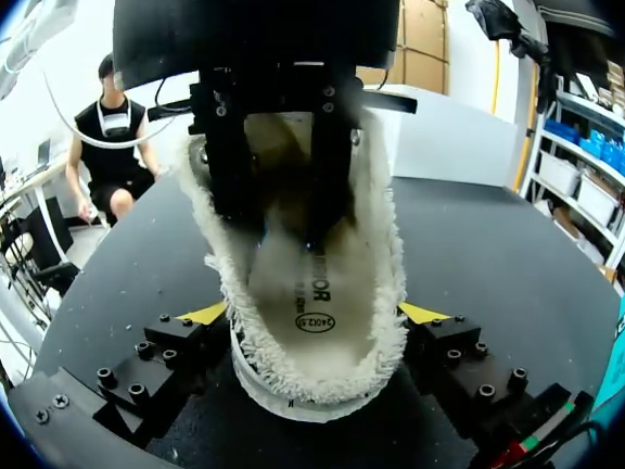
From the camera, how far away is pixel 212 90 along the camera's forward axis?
8.0cm

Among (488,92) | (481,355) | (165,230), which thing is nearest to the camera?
(481,355)

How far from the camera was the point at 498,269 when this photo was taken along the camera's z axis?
158mm

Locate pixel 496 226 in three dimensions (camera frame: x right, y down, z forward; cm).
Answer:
(23.2, -0.8, 22.2)

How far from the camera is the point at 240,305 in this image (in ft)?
0.269

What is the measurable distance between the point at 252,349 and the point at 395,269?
64 millimetres

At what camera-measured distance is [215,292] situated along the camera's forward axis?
0.442 ft

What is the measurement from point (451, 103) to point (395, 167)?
146mm

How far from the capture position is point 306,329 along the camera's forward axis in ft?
0.324

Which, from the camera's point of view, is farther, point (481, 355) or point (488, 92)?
point (488, 92)

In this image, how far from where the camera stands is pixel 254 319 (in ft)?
0.263

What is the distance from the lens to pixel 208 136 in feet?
0.311

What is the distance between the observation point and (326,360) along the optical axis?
0.273 ft

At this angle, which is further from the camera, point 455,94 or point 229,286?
point 455,94

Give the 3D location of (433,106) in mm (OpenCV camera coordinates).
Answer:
(180, -188, 269)

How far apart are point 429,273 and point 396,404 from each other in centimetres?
10.5

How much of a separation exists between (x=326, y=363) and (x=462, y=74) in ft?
5.919

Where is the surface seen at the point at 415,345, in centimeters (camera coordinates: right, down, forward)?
(4.1, 4.5, 7.9)

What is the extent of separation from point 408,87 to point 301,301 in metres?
0.311

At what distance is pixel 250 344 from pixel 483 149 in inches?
17.79

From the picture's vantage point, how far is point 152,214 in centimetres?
21.3

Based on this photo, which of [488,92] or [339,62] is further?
[488,92]

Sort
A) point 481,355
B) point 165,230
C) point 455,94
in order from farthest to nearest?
point 455,94 > point 165,230 > point 481,355
